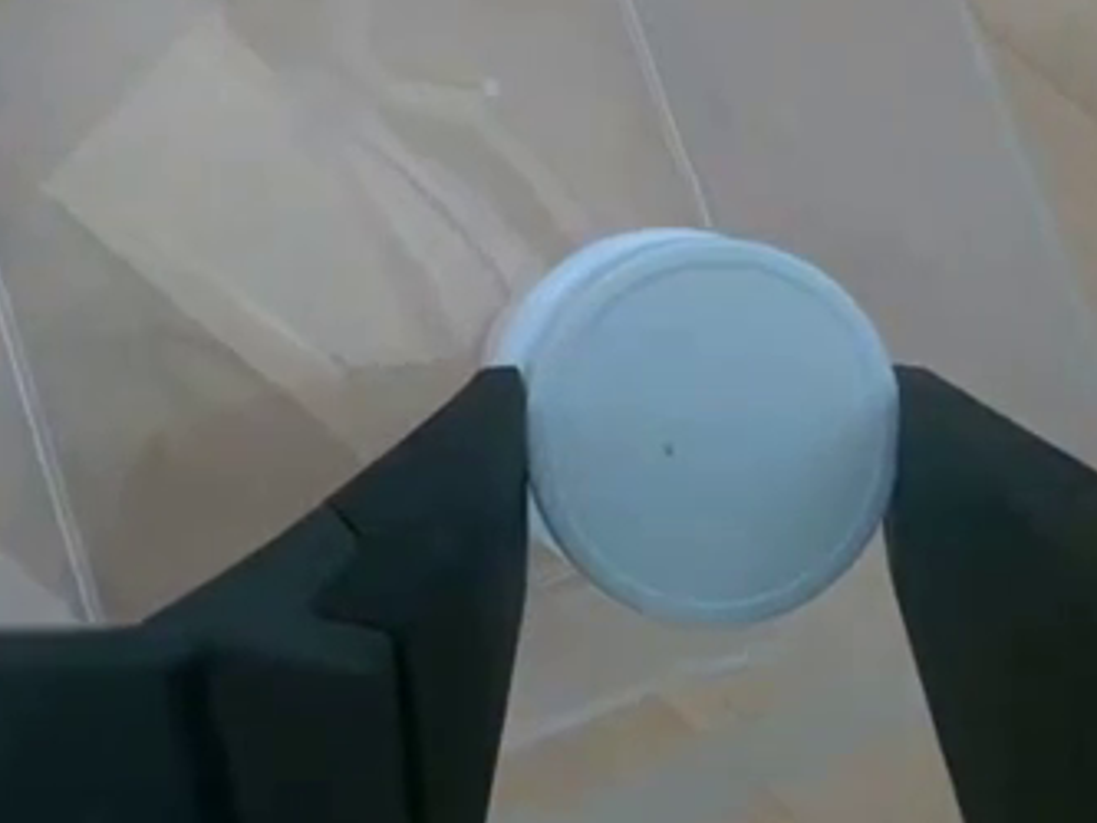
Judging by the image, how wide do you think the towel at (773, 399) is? not visible
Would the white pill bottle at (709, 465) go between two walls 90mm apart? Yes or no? yes
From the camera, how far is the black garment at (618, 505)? not visible
